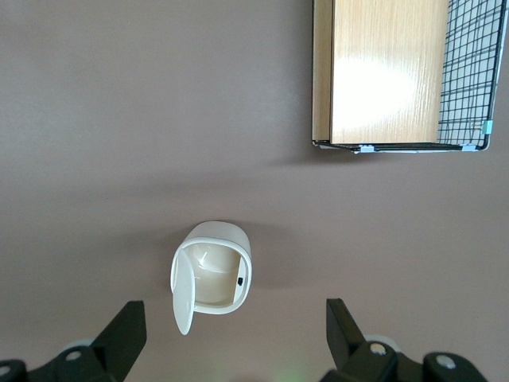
Which side of the fingers is the lid located at [184, 290] on, and how far over, in cm? No need to be exact. Reply in plain English.
Close to 11 centimeters to the left.
Would moving the gripper 50 centimeters in its pointing direction leave it still before the lid located at [184, 290]? Reply YES or NO.
NO
